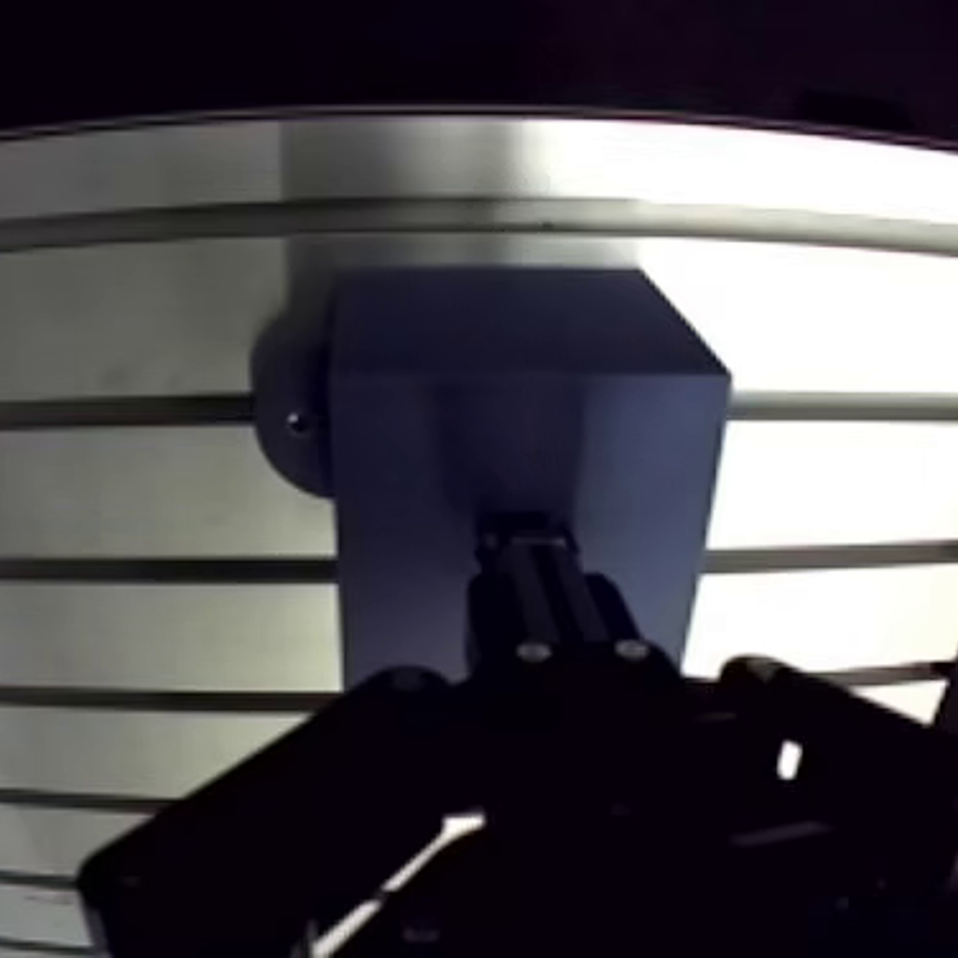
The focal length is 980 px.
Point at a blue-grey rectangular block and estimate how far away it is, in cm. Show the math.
Position in the image: (528, 383)
Endpoints: (332, 478), (714, 468)
Size in the image = √((714 − 332)² + (478 − 468)²) = 382 px
Physical size ≈ 7.3 cm
Distance = focal length × physical size ÷ size in the image = 980 × 7.3 ÷ 382 = 18.7 cm
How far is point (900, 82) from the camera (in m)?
0.212
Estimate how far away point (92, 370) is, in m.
0.246
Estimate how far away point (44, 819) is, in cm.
33.3
